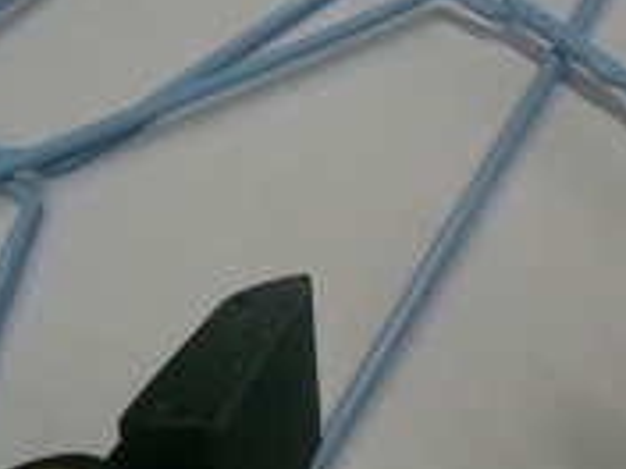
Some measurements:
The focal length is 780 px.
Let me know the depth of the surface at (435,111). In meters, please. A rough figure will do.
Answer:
0.19 meters
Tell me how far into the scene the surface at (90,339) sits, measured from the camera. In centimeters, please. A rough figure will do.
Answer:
19 centimeters
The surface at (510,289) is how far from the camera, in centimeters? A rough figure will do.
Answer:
16 centimeters
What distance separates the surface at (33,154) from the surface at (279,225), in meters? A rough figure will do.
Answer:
0.07 meters
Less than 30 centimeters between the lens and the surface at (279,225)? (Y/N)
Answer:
Y
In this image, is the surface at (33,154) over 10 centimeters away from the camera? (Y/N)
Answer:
Y
